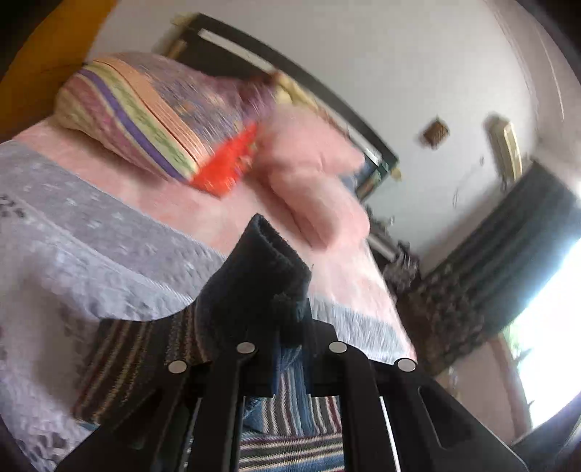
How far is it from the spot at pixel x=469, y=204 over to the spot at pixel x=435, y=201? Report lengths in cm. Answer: I'd say 59.3 centimeters.
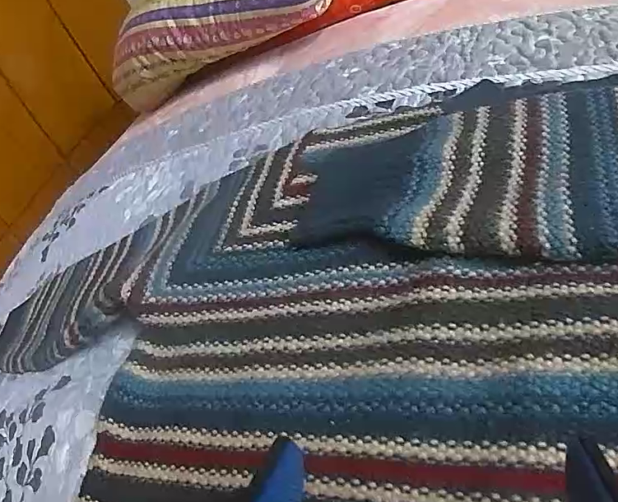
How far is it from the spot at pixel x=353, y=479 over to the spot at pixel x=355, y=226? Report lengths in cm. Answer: I'd say 15.5 centimeters.
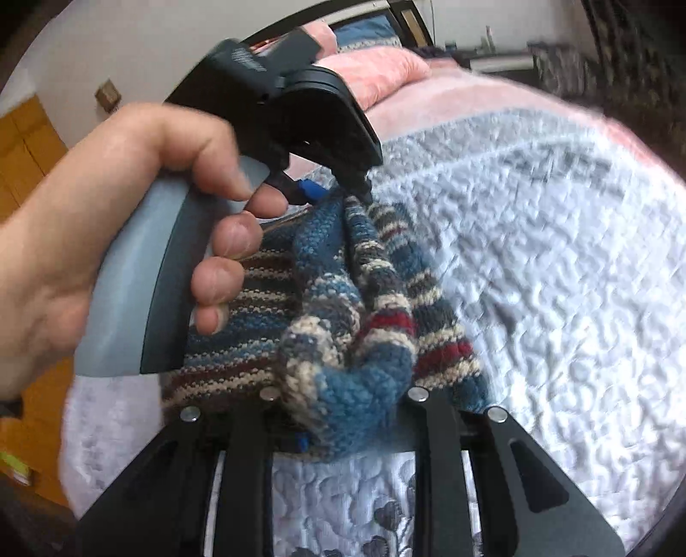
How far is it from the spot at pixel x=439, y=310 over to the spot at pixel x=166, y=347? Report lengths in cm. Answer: I'd say 15.6 centimeters.
